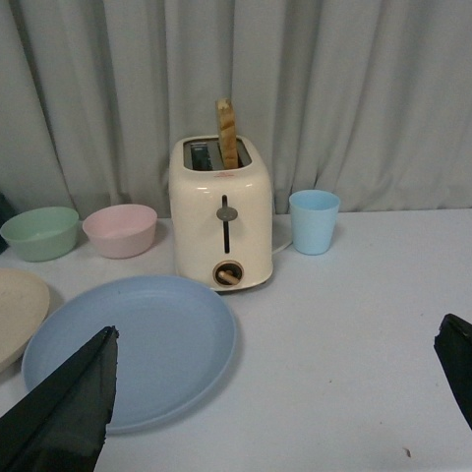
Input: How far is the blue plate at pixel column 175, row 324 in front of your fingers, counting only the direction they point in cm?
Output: 28.7 centimetres
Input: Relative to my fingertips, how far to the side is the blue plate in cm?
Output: left: 7.5 centimetres
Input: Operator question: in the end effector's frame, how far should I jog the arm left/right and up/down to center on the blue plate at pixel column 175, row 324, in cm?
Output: left: 7.5 centimetres, down: 25.9 centimetres
